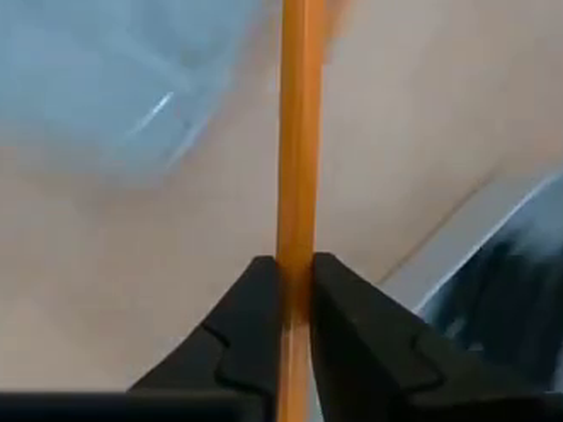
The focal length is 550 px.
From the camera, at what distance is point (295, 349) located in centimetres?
9.8

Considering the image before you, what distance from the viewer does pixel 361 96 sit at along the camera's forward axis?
272 millimetres

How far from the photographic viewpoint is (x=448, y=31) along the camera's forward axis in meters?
0.28

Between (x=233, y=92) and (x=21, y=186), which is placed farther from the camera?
(x=233, y=92)

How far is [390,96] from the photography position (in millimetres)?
276

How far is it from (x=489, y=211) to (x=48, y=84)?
201 millimetres

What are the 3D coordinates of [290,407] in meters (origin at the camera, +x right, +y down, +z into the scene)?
(0.001, 0.035, 0.099)

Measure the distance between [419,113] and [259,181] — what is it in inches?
3.51

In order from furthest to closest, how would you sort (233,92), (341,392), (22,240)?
(233,92)
(22,240)
(341,392)

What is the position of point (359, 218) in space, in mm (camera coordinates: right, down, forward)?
(37, 3, 270)

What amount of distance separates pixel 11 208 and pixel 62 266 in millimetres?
34

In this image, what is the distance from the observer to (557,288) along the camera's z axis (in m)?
0.28

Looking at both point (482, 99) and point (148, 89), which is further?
point (482, 99)

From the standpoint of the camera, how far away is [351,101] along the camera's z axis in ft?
0.89

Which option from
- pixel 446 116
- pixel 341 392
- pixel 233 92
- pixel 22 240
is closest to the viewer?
pixel 341 392

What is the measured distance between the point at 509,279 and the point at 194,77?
17.7 cm

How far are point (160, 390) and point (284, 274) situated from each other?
4.5 cm

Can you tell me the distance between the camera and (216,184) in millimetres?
253

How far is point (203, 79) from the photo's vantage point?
25.1cm

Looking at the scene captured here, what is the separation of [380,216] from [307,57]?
0.608ft

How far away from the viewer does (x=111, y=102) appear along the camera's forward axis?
0.787 feet

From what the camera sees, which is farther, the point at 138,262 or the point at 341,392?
the point at 138,262

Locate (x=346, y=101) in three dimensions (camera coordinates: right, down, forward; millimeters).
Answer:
(31, -54, 270)
